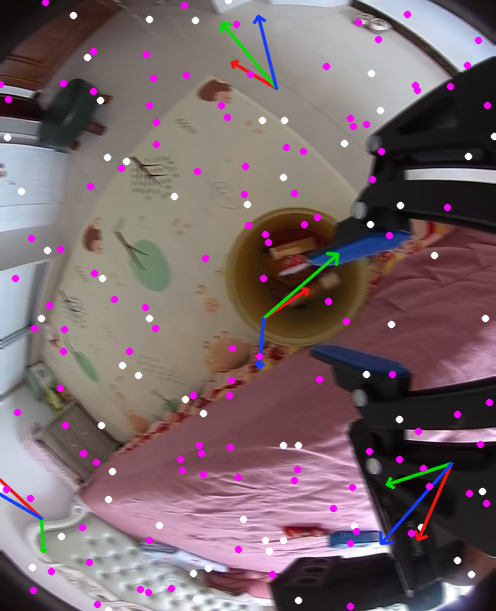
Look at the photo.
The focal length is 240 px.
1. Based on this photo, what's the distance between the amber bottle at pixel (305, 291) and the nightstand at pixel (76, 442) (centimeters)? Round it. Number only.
159
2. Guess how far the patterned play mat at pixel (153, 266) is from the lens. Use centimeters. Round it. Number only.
78
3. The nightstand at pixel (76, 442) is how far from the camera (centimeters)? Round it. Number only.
96
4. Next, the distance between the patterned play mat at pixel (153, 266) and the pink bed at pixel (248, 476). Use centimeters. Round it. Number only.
73
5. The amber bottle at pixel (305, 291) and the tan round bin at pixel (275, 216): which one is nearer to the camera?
tan round bin
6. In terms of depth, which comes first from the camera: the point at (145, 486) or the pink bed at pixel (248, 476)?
pink bed at pixel (248, 476)
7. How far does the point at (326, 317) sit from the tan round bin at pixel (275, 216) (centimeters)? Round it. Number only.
26
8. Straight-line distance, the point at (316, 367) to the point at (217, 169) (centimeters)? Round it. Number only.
65
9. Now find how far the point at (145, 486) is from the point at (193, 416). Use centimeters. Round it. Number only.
26
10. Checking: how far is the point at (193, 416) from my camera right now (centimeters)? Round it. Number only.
59
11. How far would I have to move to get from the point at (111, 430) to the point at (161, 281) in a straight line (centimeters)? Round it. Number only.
115
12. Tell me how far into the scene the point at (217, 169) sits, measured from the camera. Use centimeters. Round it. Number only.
65
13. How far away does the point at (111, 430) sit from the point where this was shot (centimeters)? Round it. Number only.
117
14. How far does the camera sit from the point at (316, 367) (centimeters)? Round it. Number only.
37
